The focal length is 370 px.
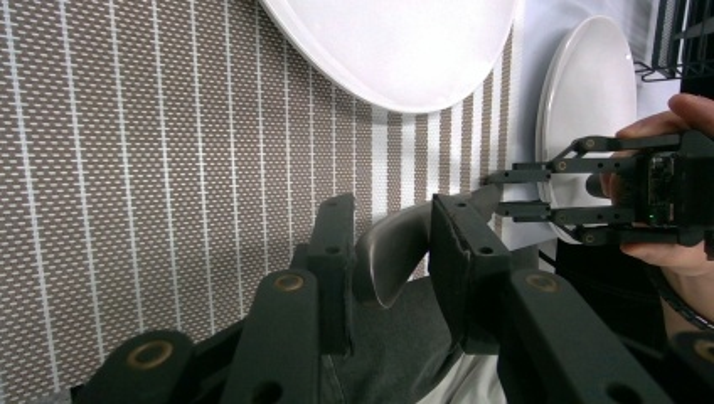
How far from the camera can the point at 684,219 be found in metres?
0.221

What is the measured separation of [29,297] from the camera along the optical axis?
11.6 centimetres

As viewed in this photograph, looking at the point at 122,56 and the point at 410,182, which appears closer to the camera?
the point at 122,56

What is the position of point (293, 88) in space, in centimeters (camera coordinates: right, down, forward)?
(-2.9, -5.2, 16.6)

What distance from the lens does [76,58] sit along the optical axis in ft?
0.382

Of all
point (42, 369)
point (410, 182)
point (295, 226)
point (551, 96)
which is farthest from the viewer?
point (551, 96)

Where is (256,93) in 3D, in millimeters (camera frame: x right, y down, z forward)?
(-43, -46, 155)

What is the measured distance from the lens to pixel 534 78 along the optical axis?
29.8 centimetres

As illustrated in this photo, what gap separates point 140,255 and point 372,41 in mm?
144

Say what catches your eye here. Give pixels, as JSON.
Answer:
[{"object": "knife", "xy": [396, 248]}]

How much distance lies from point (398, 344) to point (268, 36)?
327mm

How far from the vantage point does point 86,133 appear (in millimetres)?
120

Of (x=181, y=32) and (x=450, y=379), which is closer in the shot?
(x=181, y=32)

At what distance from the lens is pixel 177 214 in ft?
0.464

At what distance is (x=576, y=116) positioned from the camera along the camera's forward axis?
0.338 metres

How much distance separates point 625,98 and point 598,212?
21.7 centimetres

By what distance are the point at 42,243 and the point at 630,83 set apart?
48.4 cm

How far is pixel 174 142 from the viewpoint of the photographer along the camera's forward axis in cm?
13.7
